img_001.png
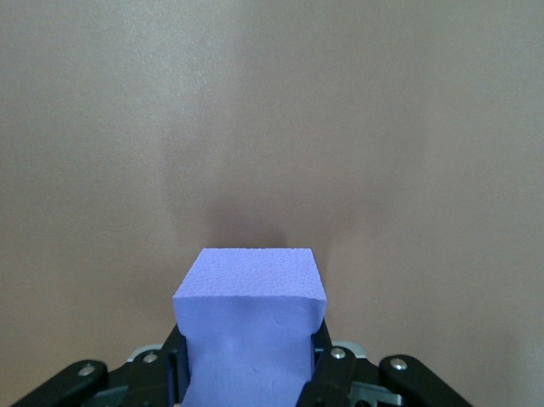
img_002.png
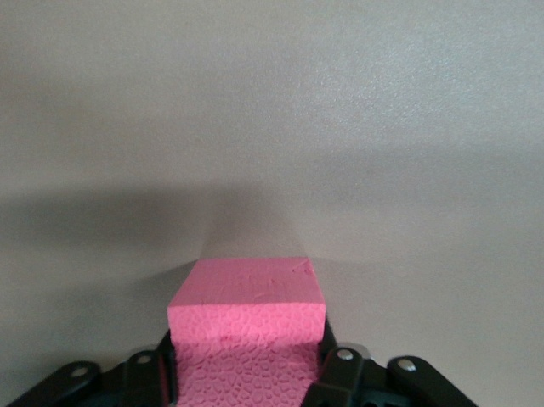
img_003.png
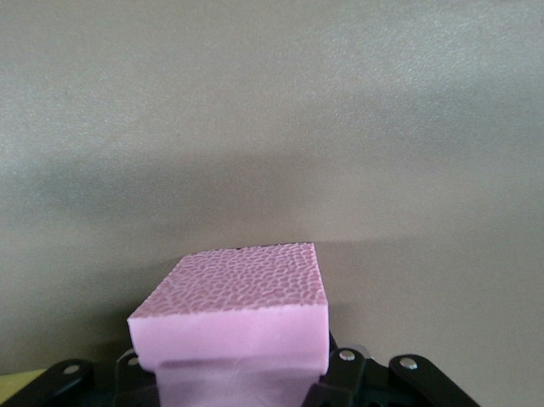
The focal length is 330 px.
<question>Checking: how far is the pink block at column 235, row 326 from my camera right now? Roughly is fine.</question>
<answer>Approximately 9 cm</answer>
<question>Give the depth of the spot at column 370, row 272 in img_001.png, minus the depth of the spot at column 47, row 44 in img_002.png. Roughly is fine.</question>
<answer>4 cm</answer>
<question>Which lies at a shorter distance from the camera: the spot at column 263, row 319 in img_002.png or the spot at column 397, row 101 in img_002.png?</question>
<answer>The spot at column 263, row 319 in img_002.png</answer>
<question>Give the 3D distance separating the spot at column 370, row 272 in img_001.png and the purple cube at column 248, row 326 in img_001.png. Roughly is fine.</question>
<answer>Approximately 10 cm</answer>
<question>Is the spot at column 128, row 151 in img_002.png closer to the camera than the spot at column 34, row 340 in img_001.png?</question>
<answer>Yep</answer>
